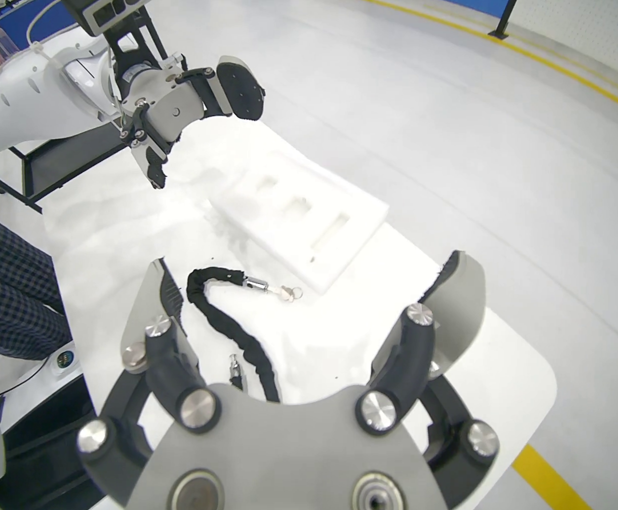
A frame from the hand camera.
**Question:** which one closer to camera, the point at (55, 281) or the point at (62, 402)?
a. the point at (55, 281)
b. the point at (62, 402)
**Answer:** b

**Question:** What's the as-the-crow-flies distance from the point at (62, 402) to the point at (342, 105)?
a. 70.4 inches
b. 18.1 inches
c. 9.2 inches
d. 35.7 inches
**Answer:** a

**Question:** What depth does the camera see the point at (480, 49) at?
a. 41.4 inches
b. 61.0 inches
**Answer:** b

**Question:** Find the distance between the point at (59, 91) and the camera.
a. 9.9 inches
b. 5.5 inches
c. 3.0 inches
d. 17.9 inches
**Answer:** a

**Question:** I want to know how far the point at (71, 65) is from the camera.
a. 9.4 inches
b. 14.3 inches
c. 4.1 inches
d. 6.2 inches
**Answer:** a

